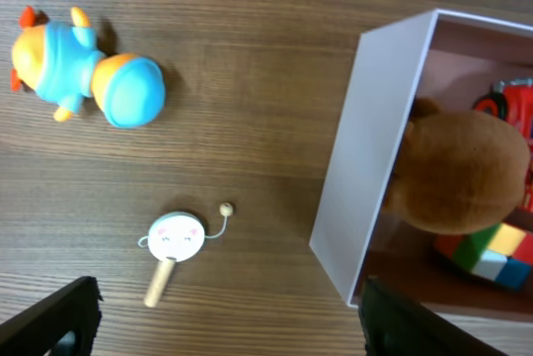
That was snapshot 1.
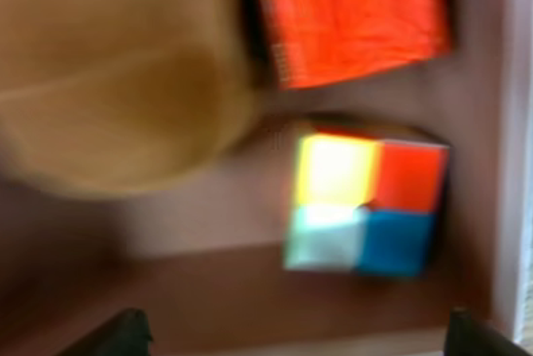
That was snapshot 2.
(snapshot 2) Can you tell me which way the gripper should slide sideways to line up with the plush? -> Left
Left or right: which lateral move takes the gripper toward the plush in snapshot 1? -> Right
